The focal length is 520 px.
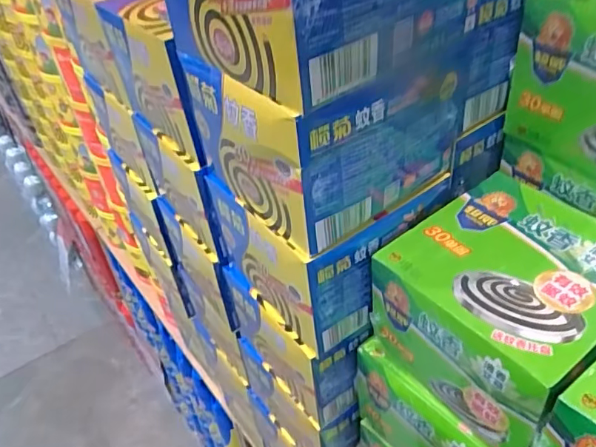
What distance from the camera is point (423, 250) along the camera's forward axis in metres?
0.354

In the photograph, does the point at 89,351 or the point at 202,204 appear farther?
the point at 89,351

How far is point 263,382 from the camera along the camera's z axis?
0.546 meters

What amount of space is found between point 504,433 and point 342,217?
0.167 meters

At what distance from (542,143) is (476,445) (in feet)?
0.720

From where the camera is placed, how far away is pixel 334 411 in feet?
1.531

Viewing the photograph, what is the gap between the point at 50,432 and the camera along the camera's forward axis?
5.488ft

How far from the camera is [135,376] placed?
5.599ft

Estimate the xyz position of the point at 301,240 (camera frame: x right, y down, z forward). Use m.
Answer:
(0.002, 0.011, 0.332)

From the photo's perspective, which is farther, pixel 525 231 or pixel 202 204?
pixel 202 204

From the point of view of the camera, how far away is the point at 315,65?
0.832ft

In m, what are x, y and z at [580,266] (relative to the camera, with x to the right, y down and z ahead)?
(0.180, 0.027, 0.334)

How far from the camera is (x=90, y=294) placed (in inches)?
81.85

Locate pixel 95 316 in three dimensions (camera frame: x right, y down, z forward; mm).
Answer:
(-770, 353, 1984)

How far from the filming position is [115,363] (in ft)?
5.903

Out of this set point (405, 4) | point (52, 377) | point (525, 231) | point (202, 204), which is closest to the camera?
point (405, 4)

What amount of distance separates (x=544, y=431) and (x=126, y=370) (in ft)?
5.554

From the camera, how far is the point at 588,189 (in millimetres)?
370

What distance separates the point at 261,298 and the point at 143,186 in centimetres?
23.3

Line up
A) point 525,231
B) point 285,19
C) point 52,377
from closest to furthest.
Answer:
1. point 285,19
2. point 525,231
3. point 52,377

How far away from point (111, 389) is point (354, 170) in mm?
1658

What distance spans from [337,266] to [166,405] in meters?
1.487
